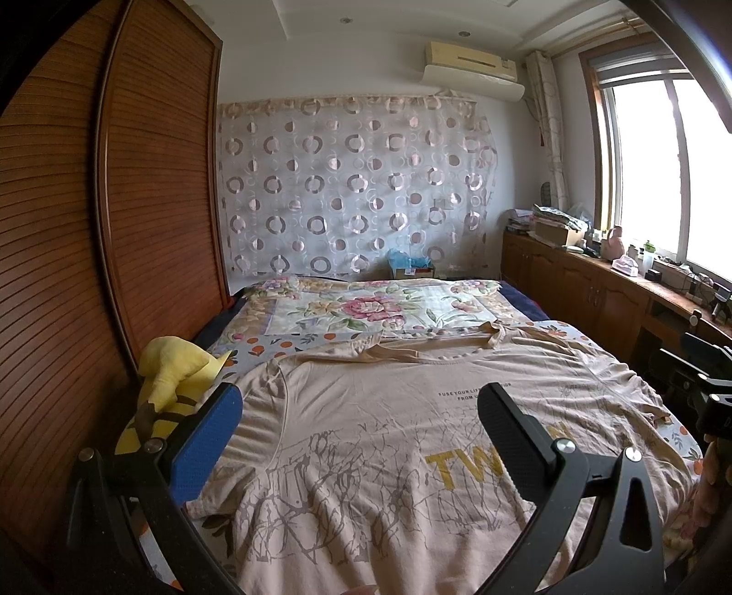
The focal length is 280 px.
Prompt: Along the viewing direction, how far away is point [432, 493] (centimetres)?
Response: roughly 20.4 centimetres

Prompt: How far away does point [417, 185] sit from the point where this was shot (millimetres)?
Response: roughly 1955 millimetres

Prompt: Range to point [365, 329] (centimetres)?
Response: roughly 105.4 centimetres

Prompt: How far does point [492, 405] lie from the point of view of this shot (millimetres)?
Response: roughly 90 millimetres

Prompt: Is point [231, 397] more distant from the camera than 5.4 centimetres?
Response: yes

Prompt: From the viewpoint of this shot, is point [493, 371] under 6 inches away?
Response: no

